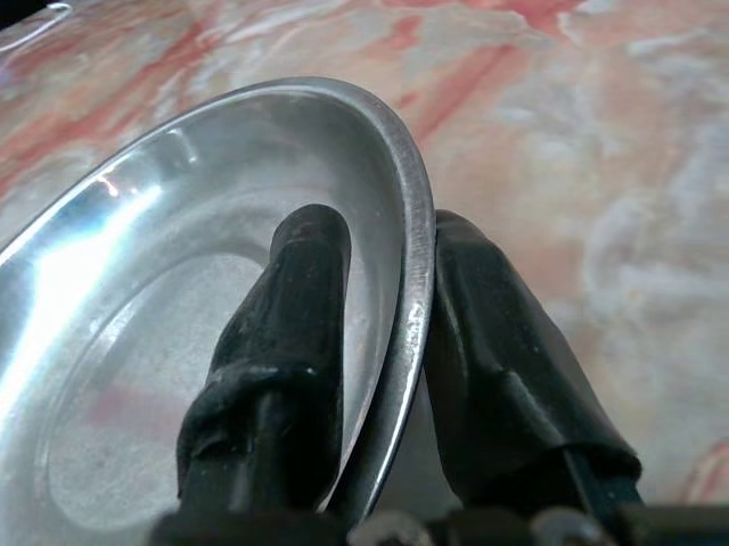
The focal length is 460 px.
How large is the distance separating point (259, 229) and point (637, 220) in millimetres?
123

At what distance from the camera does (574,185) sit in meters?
0.146

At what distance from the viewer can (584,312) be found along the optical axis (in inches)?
4.63

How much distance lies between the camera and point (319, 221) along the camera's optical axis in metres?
0.090

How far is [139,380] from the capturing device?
0.155 m

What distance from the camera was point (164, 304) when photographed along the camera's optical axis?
17.1cm

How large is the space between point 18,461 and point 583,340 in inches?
6.89

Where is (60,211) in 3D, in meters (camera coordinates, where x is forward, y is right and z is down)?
(0.187, -0.124, -0.023)

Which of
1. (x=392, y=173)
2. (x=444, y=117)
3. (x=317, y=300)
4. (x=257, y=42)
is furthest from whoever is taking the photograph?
(x=257, y=42)

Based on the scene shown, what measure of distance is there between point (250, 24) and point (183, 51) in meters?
0.058

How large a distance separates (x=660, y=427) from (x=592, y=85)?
131 mm

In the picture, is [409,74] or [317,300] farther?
[409,74]

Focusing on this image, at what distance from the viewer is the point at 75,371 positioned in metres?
0.167

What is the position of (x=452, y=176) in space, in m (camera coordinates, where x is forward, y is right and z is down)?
(0.163, 0.032, -0.032)

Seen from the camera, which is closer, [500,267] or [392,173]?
[500,267]

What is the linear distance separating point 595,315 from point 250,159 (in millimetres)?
127

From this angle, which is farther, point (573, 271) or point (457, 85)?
point (457, 85)

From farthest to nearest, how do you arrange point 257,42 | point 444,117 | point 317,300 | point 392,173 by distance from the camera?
1. point 257,42
2. point 444,117
3. point 392,173
4. point 317,300

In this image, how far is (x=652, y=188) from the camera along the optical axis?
5.39 inches

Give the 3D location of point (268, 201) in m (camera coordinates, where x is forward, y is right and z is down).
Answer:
(0.169, -0.035, -0.024)

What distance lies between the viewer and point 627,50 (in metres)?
0.180

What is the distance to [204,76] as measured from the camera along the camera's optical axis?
0.316 meters

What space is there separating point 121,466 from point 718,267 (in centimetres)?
17.3
